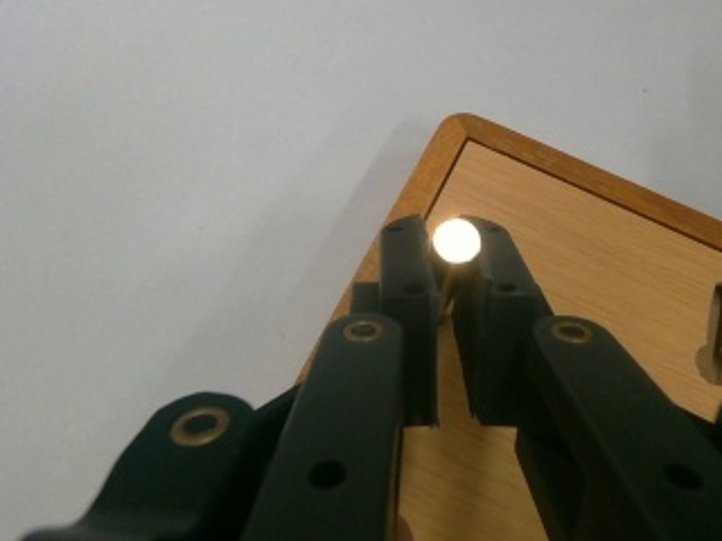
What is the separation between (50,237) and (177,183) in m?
0.03

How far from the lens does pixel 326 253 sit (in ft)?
0.45

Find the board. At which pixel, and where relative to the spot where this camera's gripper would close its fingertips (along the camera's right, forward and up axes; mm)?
(626,280), offset (46, -1, -7)

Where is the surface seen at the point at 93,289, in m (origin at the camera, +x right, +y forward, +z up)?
(-0.064, 0.125, -0.005)

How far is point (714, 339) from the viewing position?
0.10m

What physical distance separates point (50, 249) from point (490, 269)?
0.352 ft

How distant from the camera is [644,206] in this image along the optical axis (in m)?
0.11

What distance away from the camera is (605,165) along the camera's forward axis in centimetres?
16.7

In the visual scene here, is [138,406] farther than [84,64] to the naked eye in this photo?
No

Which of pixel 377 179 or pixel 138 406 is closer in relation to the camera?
pixel 138 406

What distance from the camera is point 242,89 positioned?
153 mm

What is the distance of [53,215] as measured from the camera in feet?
0.42

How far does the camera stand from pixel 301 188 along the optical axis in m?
0.14

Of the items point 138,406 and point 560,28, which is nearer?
point 138,406

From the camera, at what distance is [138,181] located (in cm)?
13.7

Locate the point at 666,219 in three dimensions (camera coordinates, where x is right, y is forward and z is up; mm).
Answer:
(75, 114, 13)

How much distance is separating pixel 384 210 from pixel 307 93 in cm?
4.6

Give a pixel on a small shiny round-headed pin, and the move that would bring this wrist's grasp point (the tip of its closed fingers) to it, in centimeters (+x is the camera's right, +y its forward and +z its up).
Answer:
(454, 240), offset (0.3, -1.6, 0.1)

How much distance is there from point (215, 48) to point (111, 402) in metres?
0.11
